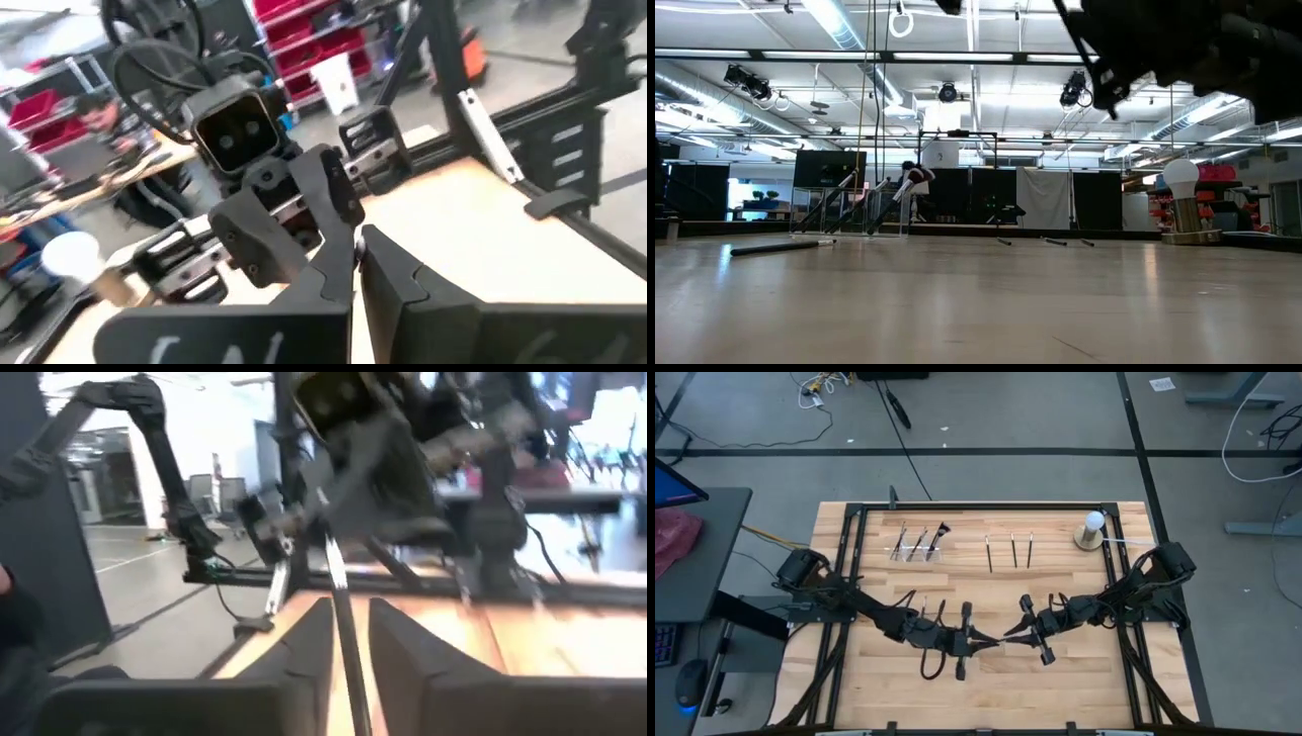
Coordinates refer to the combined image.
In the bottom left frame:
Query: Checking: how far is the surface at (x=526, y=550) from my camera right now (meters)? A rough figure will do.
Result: 0.53 m.
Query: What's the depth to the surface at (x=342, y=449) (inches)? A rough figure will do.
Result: 8 in.
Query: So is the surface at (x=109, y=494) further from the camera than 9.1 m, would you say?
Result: No.
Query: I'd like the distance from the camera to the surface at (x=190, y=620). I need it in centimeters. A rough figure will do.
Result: 241 cm.
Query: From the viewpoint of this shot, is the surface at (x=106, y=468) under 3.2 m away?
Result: No.
